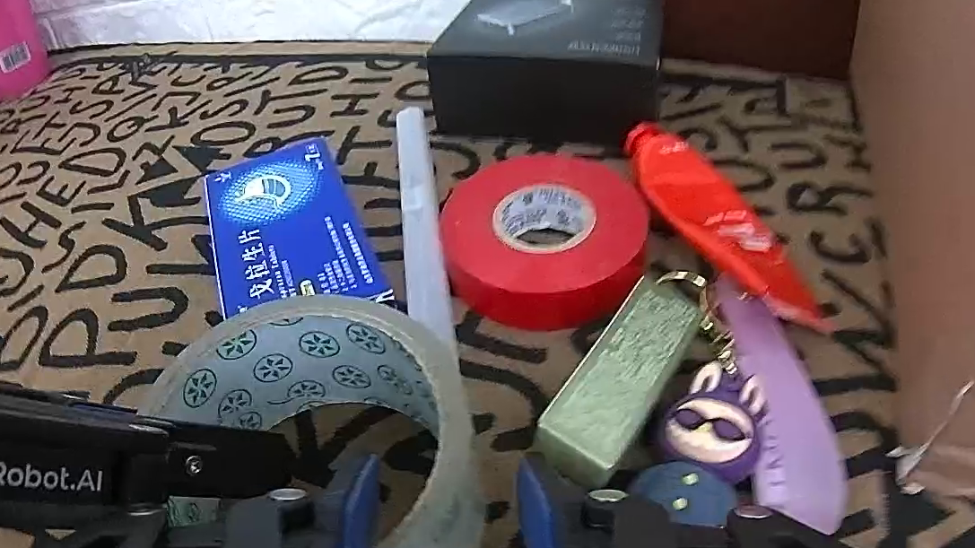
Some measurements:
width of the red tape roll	6.9 cm
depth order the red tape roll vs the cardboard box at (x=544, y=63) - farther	The cardboard box
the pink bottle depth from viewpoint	44.2 cm
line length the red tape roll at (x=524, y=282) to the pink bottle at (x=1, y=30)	51.8 cm
